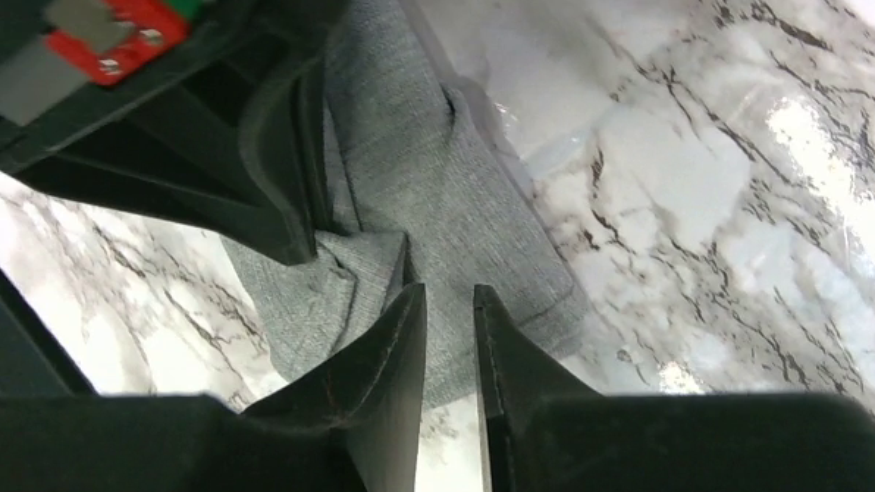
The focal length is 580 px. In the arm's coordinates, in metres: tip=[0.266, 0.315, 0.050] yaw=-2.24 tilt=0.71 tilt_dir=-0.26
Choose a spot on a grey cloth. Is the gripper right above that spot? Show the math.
Grey cloth: at (427, 206)
Where the gripper would land: (474, 275)
Gap right in the picture ≈ -0.015 m
Gap up in the picture ≈ 0.020 m
Picture right, in the arm's axes = (cos(yaw), sin(yaw)) = (cos(-2.24), sin(-2.24)) = (-0.620, -0.784)
Picture up, in the arm's axes = (-sin(yaw), cos(yaw)) = (0.784, -0.620)
Move = gap right * picture right + gap up * picture up = -0.015 * (-0.620, -0.784) + 0.020 * (0.784, -0.620) = (0.025, -0.001) m
Target = tip + move = (0.266, 0.315) + (0.025, -0.001) = (0.291, 0.314) m
Distance to move = sqrt(0.025^2 + (-0.001)^2) = 0.025 m
Lined up (within 0.02 m)? 0.025 >= 0.02, so no
